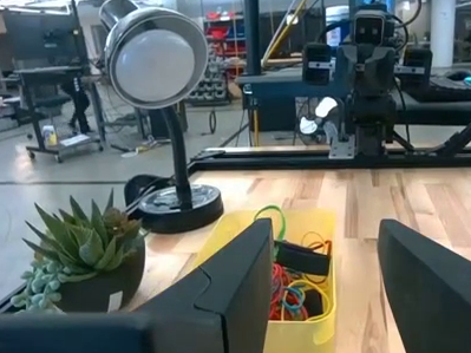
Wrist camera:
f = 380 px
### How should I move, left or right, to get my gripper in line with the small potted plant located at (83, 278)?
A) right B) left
B

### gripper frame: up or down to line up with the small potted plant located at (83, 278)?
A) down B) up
A

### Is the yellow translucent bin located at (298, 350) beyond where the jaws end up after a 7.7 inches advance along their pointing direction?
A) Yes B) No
B

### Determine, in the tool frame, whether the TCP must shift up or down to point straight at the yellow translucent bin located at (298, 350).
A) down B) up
A

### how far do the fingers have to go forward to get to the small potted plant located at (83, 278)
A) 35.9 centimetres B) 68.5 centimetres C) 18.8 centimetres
C

